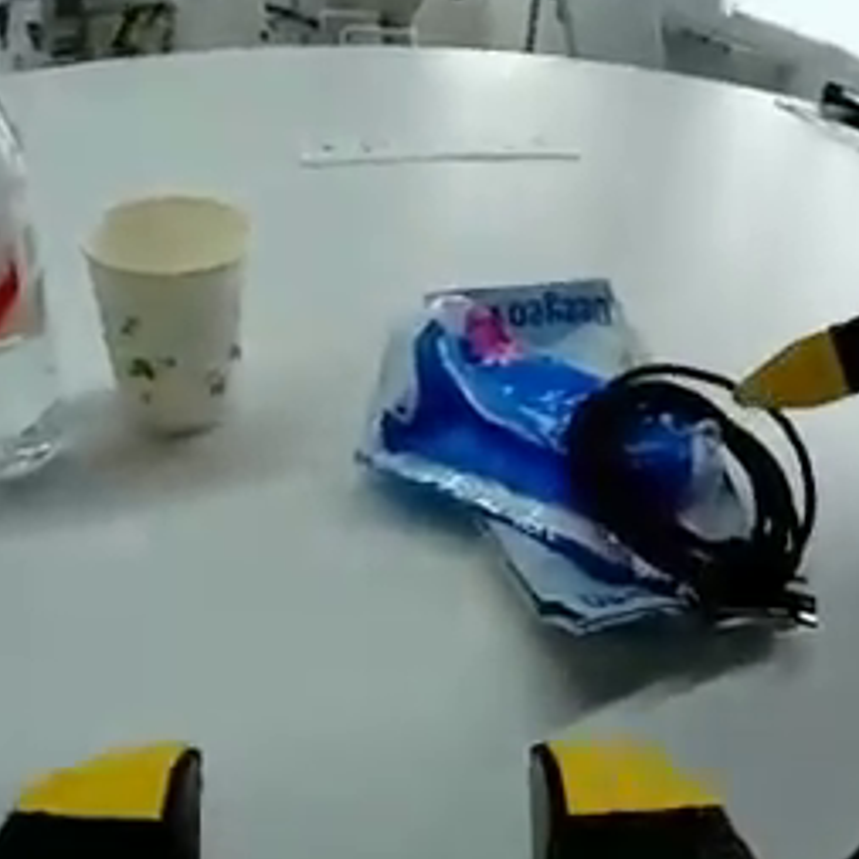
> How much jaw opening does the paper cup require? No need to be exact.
About 53 mm
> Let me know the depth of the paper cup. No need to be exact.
About 251 mm
